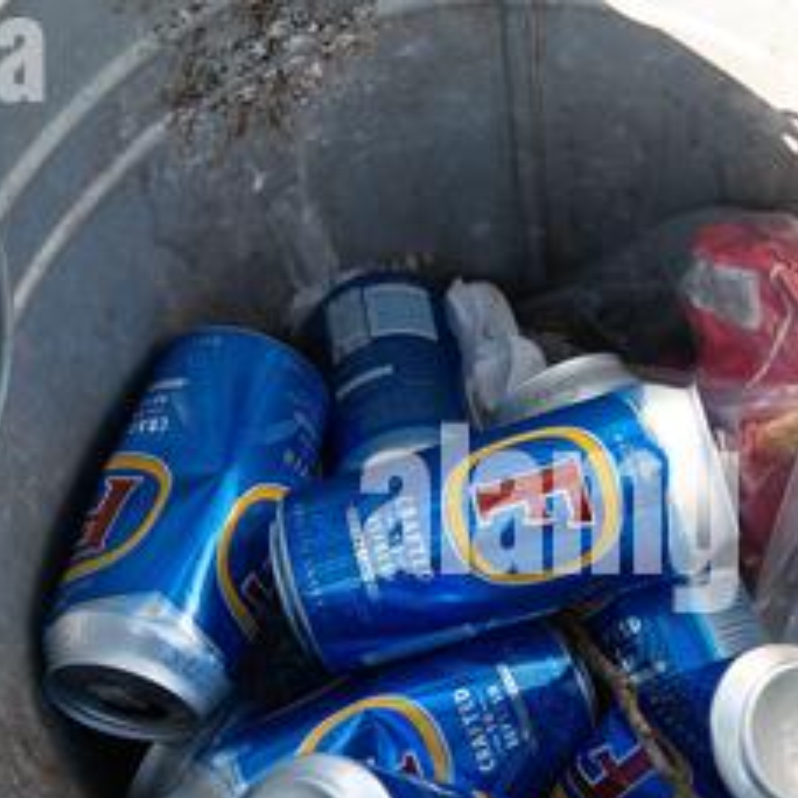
the blue beer can at (505, 526) maximum length:
13.9 centimetres.
width (the blue beer can at (505, 526)):
5.7 centimetres.
distance between the red plastic packaging at (785, 344) and the blue beer can at (505, 526):
15.4 centimetres.
depth at the red plastic packaging:
89.1 centimetres.
the blue beer can at (505, 526) distance to camera:
78.8 centimetres.
